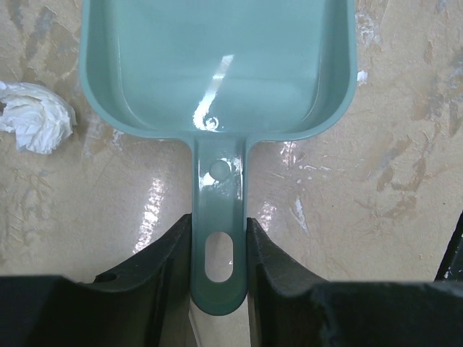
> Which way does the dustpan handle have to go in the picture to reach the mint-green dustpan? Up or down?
up
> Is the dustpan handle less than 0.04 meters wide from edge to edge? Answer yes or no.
Yes
